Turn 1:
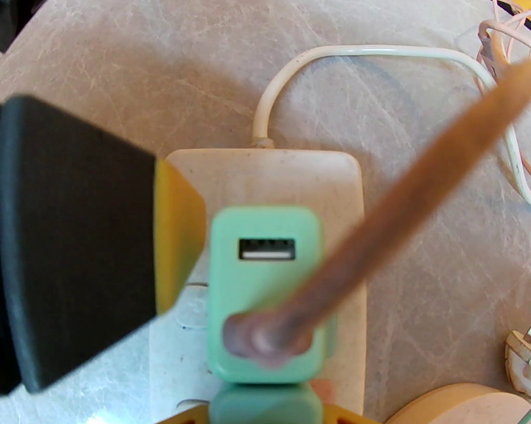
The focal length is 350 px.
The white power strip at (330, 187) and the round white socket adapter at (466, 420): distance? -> 4.4 inches
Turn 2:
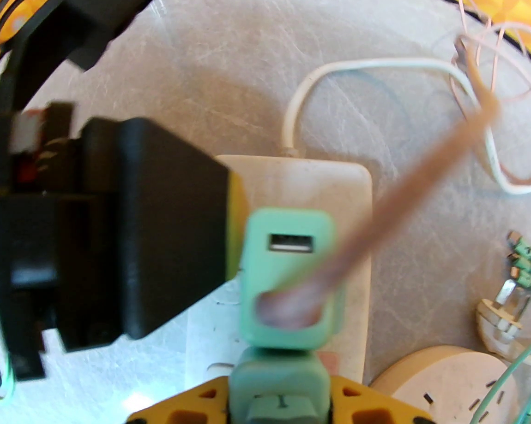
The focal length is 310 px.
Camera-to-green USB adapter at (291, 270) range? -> 3.3 inches
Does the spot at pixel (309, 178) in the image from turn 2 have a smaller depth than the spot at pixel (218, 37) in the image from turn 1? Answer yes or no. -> Yes
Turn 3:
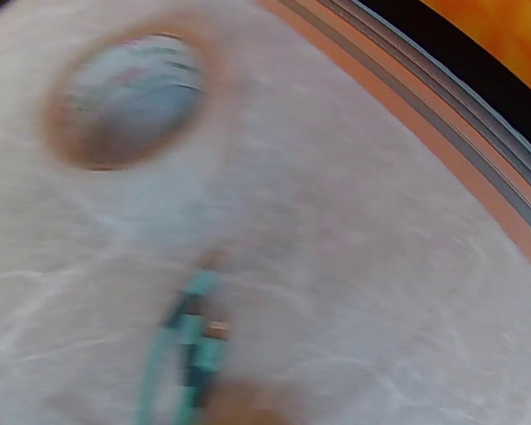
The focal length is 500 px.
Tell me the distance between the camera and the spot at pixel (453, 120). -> 10.0 inches
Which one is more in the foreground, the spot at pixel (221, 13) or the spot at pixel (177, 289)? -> The spot at pixel (177, 289)
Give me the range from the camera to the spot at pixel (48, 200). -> 9.8 inches
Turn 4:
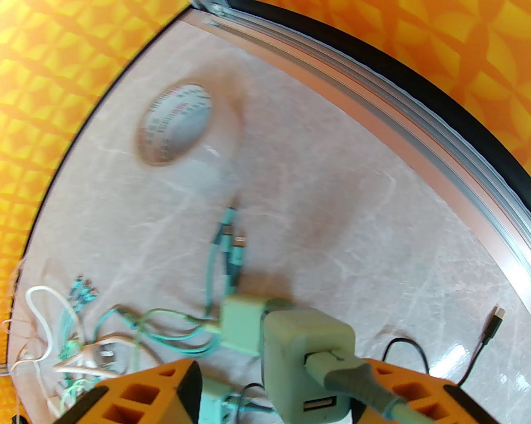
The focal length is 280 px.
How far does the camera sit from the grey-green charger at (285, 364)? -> 3.4 inches
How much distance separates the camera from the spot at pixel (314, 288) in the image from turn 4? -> 7.6 inches
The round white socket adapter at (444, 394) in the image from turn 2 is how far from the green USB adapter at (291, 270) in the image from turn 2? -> 4.2 inches
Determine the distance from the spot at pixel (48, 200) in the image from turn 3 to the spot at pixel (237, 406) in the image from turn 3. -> 5.8 inches
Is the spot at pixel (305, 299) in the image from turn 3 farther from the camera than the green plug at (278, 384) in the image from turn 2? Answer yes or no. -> Yes
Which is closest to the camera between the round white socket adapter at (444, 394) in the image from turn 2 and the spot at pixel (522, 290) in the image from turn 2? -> The round white socket adapter at (444, 394) in the image from turn 2
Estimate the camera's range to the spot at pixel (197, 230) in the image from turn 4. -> 9.1 inches
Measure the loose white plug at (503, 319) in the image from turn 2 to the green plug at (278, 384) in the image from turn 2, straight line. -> 5.1 inches
